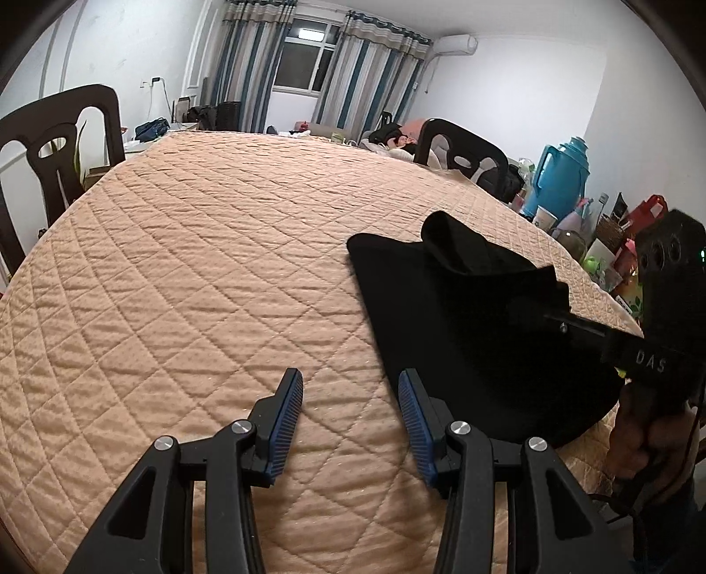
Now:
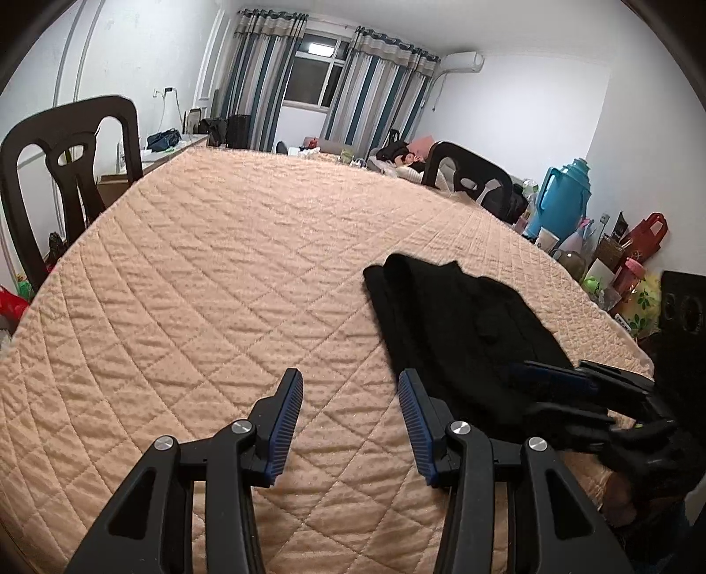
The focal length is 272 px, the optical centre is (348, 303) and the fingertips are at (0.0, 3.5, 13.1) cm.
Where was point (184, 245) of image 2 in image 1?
[154, 225]
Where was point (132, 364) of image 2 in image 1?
[88, 352]
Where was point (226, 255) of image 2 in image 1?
[195, 232]
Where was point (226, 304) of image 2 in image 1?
[189, 283]
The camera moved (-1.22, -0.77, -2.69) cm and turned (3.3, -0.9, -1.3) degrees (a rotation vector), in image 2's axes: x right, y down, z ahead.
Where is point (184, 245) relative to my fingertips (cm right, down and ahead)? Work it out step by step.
Match in image 1: (154, 225)
Lens distortion: too large to triangulate
Depth ~ 22.6 cm
Right of the camera ~ -16.0 cm
Down from the camera ~ -5.6 cm
From the fingertips = (right, down, depth) - fingertips = (-16.0, -5.6, 22.6) - (0.0, 3.5, 13.1) = (-16.0, -9.1, 9.5) cm
Would closing now pinch that exact spot? no
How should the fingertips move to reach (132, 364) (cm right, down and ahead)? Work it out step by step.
Match in image 1: (88, 352)
Lens distortion: too large to triangulate
Depth ~ 12.4 cm
Right of the camera ~ -13.3 cm
Down from the camera ~ 3.7 cm
From the fingertips = (right, down, depth) - fingertips = (-13.3, 3.7, 12.4) - (0.0, 3.5, 13.1) = (-13.3, 0.2, -0.7) cm
Would closing now pinch that exact spot? no
